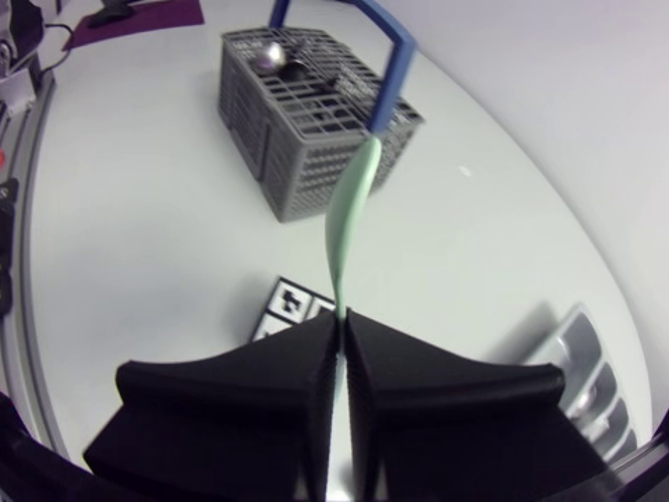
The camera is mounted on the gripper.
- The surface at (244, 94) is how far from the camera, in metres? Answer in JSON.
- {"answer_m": 0.292}
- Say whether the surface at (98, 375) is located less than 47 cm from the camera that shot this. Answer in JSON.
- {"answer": true}
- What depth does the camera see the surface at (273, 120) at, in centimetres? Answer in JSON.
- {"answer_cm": 26.0}
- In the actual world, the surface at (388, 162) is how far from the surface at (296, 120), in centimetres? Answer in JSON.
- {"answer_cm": 12.9}
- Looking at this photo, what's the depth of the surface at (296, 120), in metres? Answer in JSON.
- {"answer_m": 0.243}
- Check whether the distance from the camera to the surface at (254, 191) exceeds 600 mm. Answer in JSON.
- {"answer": false}
